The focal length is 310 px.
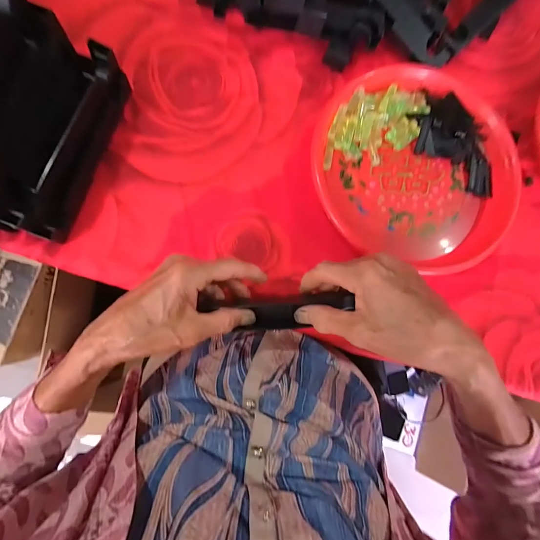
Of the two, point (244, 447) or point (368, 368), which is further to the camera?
point (368, 368)

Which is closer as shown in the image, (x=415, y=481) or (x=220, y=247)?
(x=220, y=247)

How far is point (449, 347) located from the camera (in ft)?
0.678

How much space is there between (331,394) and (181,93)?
38.9cm

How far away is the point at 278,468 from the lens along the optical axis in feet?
0.854

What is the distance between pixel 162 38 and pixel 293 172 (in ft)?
0.757

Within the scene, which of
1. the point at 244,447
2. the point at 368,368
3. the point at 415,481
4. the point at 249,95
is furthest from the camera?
the point at 415,481

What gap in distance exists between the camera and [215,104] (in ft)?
1.243

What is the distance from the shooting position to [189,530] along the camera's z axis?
176mm

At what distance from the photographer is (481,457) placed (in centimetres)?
27.1

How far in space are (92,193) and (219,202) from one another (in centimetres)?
14.1

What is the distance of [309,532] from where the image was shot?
0.194 m

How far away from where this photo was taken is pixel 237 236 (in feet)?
1.174

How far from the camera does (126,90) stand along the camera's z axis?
355 millimetres

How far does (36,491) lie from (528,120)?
25.94 inches

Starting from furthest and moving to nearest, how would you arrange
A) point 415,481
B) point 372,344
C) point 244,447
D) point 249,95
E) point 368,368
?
point 415,481 > point 368,368 > point 249,95 > point 244,447 > point 372,344

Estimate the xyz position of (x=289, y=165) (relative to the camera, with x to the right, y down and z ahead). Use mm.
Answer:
(24, -125, 374)

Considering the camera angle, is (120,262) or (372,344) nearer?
(372,344)

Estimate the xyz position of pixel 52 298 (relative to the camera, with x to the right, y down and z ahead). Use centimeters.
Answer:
(-41.7, 5.5, 59.9)

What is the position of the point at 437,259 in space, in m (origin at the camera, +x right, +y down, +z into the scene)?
(0.200, -0.012, 0.373)

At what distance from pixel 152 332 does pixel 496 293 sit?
1.302ft

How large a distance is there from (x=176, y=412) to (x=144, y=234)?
0.637 ft

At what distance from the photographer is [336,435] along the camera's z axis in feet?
0.937
